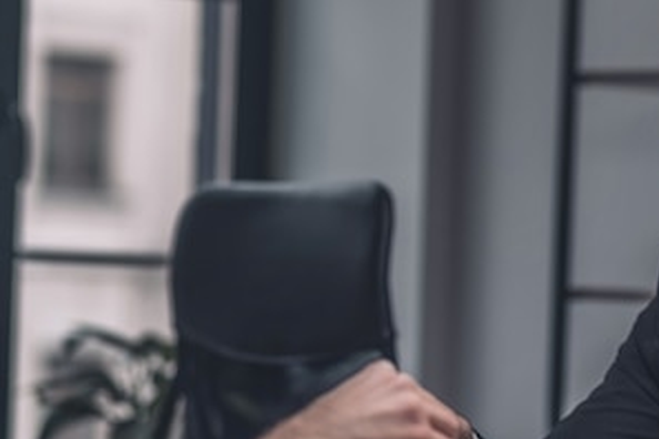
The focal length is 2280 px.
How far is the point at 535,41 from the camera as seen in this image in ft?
18.1

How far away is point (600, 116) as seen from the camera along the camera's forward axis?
17.8ft

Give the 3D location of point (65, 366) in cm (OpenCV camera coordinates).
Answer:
(-62, 35, 536)

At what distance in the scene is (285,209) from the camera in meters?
3.86

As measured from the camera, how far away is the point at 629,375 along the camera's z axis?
294cm

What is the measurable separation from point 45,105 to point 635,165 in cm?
1281

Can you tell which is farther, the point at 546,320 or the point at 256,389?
the point at 546,320

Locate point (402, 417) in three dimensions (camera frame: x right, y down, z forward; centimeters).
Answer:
(6, 17, 197)

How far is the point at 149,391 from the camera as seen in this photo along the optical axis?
17.8 feet

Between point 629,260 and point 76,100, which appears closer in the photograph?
point 629,260

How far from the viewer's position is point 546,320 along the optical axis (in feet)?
17.8

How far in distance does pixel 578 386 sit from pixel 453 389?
345mm

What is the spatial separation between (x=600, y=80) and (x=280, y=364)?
1.51m

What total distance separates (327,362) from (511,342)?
180cm

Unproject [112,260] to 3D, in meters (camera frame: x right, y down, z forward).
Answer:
(-0.53, 0.10, 5.57)

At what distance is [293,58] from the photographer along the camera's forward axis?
586 cm

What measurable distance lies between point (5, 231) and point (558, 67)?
1365mm

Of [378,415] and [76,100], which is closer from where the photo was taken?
[378,415]

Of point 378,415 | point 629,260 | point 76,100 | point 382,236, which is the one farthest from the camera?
point 76,100

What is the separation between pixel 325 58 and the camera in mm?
5780

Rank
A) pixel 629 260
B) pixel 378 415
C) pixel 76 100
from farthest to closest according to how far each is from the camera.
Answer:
pixel 76 100 → pixel 629 260 → pixel 378 415

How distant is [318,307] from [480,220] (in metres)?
1.87

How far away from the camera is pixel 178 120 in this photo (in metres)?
6.03
